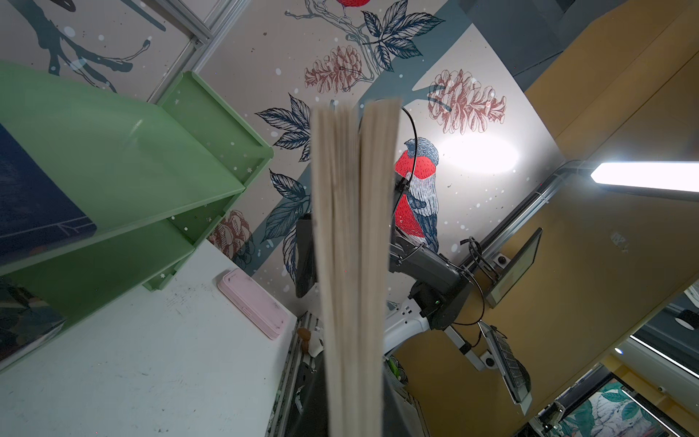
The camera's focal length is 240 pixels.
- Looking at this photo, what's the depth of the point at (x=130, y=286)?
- approximately 0.329 m
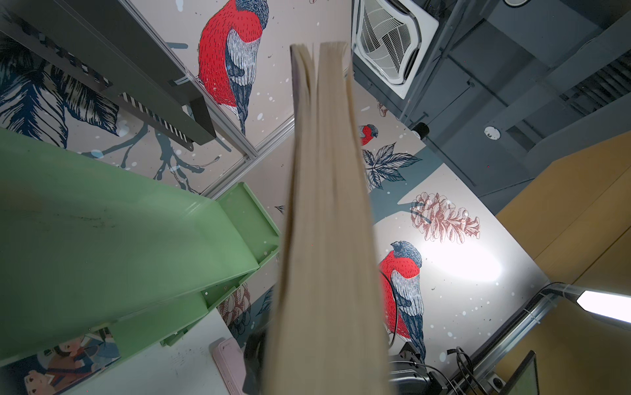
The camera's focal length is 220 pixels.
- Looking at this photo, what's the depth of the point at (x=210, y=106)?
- approximately 0.562 m
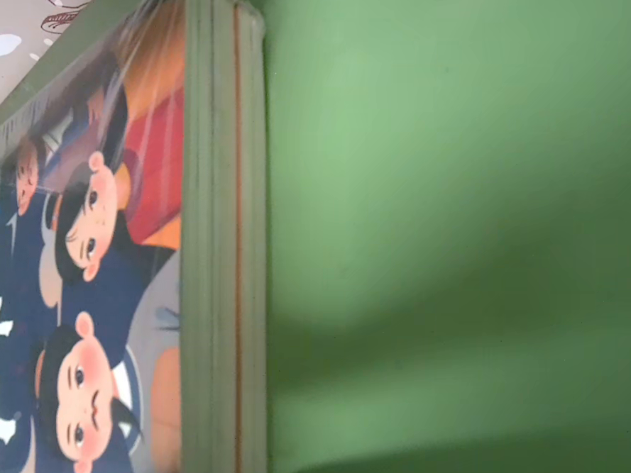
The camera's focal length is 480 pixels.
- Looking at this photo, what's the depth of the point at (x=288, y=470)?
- approximately 0.100 m
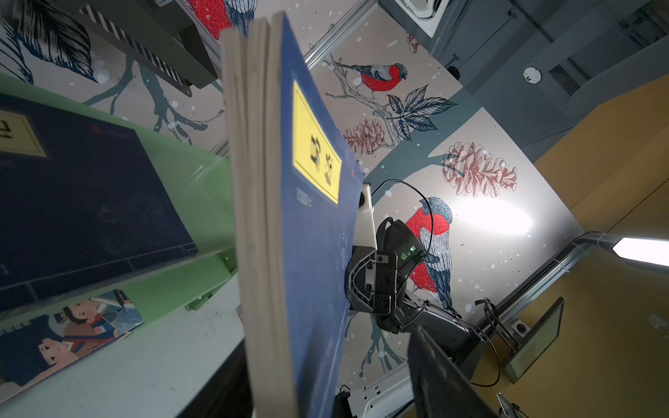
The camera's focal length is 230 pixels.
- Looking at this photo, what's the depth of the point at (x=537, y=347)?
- approximately 0.697 m
